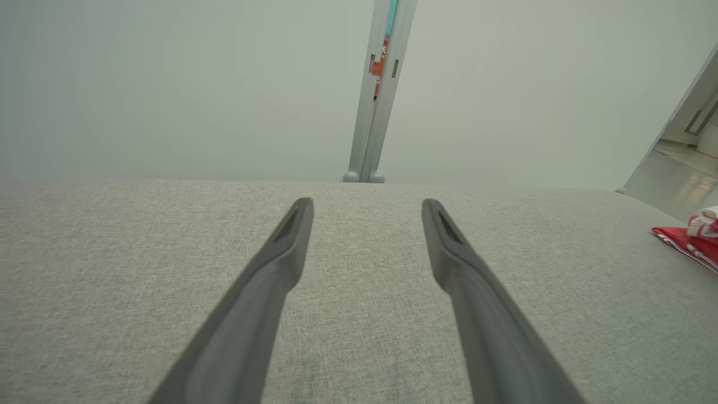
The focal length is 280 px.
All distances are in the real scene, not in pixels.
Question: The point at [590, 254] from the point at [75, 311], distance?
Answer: ~0.438 m.

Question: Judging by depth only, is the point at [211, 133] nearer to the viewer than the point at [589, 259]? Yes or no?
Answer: No.

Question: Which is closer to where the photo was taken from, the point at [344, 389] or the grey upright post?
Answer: The point at [344, 389].

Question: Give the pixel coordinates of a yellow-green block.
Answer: Not in view.

